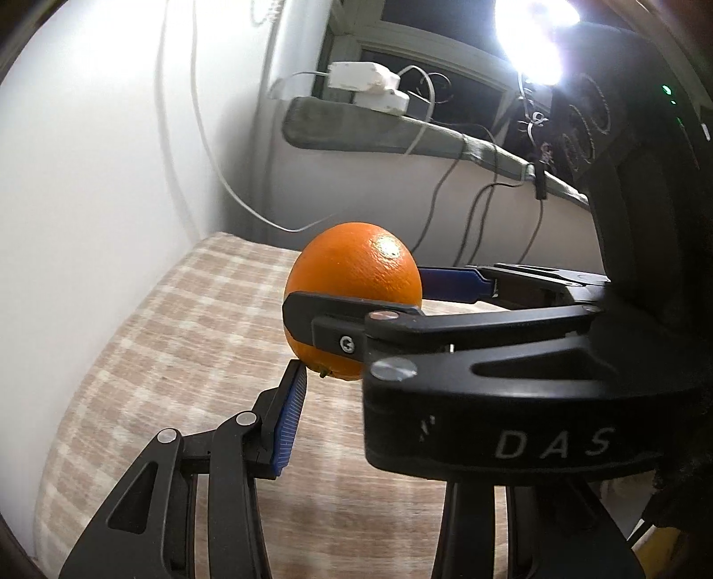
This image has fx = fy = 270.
<question>Please tell me the depth of pixel (353, 278) as seen from the camera. Reply in plain English.</question>
<answer>108 mm or so.</answer>
<question>What distance separates pixel (170, 393) from the camera? Reply in plain English.</question>
<answer>It's roughly 163 mm from the lens.</answer>
<question>Guess how far pixel (497, 88) is from the lens. Reply in plain English.</question>
<answer>The depth is 813 mm.</answer>
<question>Identify whichever of pixel (194, 332) and pixel (232, 218) lies farther from the camera. Reply in plain English.</question>
<answer>Pixel (232, 218).</answer>
